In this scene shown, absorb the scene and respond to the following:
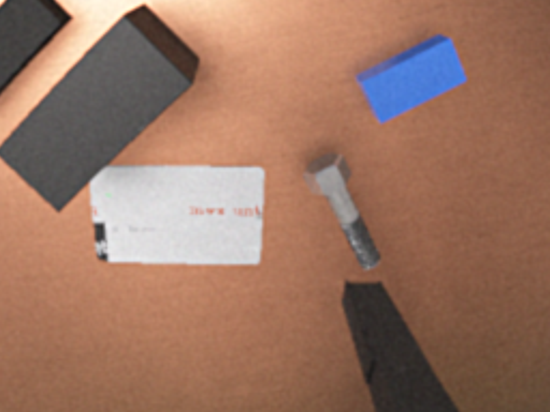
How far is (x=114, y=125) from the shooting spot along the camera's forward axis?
0.664 ft

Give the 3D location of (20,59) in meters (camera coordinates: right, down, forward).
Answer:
(-0.109, -0.064, 0.221)

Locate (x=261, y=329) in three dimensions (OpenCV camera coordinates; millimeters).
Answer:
(-7, 69, 315)

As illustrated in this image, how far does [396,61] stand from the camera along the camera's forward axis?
0.815 feet

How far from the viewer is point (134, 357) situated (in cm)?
31.8

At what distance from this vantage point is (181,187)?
275 mm

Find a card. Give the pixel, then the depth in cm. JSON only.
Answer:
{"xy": [177, 213], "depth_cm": 28.0}

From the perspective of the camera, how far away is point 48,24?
8.51 inches

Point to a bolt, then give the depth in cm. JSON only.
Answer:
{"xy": [331, 183], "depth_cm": 26.0}

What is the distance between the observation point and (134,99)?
0.199 metres

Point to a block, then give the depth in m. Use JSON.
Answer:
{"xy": [99, 106], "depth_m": 0.199}

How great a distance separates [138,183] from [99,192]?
0.067 ft

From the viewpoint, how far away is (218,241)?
0.288m

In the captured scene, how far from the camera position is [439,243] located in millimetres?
300
